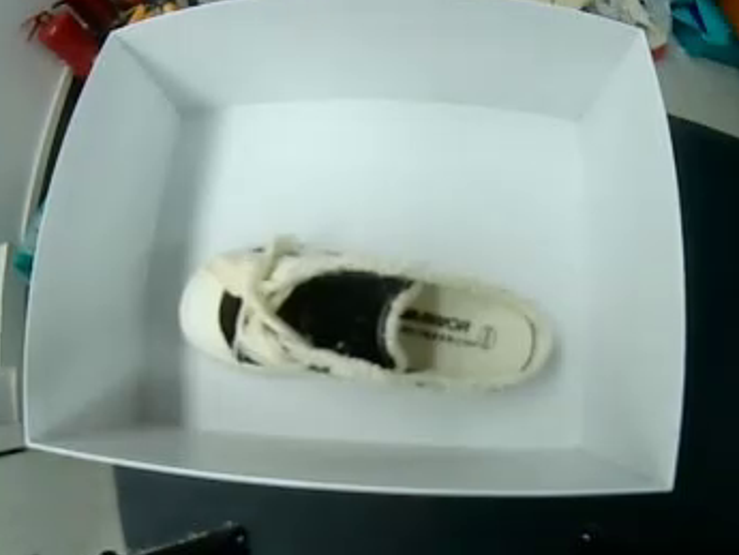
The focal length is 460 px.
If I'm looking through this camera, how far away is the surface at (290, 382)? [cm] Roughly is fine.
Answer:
34 cm
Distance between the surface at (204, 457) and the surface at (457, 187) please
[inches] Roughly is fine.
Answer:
11 in
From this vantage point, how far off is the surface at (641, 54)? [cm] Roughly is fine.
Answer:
24 cm
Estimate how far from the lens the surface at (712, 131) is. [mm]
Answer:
365 mm
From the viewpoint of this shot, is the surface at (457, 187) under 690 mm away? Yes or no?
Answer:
yes
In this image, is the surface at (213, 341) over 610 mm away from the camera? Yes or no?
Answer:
no
